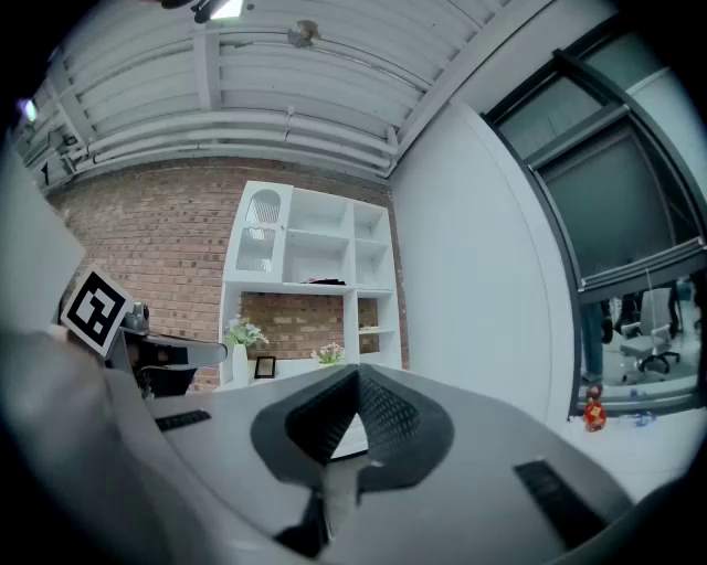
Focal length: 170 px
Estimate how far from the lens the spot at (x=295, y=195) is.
It's about 100.3 centimetres away.
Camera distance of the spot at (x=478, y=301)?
About 80.8 centimetres from the camera.
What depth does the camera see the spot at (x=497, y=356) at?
Somewhere near 66.5 centimetres.
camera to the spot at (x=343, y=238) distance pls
Estimated at 102.0 centimetres.
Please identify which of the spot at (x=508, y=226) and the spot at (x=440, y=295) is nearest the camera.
It looks like the spot at (x=508, y=226) is nearer.
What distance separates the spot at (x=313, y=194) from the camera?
Approximately 100.9 centimetres.
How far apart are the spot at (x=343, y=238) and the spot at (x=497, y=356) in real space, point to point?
My estimate is 109.9 centimetres.
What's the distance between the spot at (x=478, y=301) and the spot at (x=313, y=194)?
roughly 120.5 centimetres
